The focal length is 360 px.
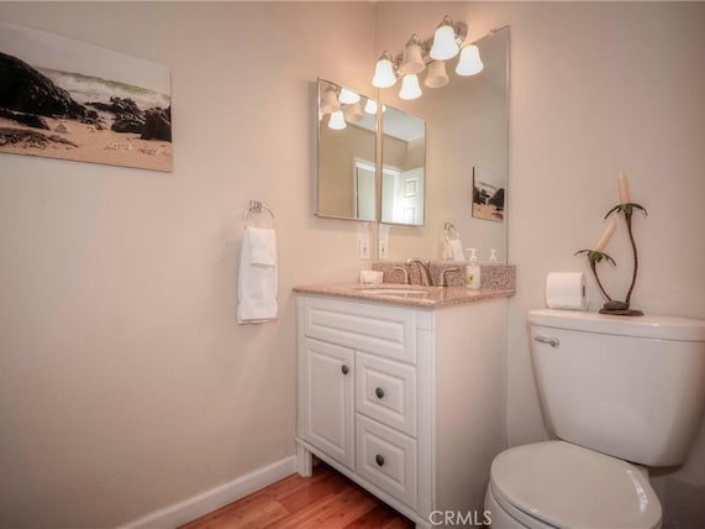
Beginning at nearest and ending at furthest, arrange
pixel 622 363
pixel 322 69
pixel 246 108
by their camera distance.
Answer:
pixel 622 363, pixel 246 108, pixel 322 69

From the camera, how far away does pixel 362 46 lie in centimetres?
202

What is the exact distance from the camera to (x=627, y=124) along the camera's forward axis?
1.24 meters

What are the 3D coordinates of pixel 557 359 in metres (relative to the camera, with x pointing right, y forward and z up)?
(0.67, 1.21, -0.31)

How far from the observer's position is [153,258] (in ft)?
4.31

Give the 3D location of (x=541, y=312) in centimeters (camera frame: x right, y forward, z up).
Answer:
(65, 126, -16)

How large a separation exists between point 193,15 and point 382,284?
1.42 metres

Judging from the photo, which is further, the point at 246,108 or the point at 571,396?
the point at 246,108

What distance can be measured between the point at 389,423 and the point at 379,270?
906 millimetres

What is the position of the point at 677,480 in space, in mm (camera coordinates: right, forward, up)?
(1030, 1173, -685)

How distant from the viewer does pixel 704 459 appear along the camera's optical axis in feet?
3.72

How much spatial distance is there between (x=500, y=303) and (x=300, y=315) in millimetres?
884

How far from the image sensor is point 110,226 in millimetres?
1220

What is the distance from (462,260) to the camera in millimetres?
1720

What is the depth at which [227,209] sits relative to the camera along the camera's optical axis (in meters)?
1.50

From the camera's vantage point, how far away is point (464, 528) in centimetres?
130

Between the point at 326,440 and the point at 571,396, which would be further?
the point at 326,440

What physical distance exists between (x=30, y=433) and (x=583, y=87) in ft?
7.22

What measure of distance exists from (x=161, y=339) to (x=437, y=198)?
140 centimetres

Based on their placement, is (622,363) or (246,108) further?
(246,108)

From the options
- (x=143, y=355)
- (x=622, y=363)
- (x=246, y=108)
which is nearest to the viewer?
(x=622, y=363)

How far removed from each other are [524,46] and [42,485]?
92.6 inches

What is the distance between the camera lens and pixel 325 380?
1.57 m
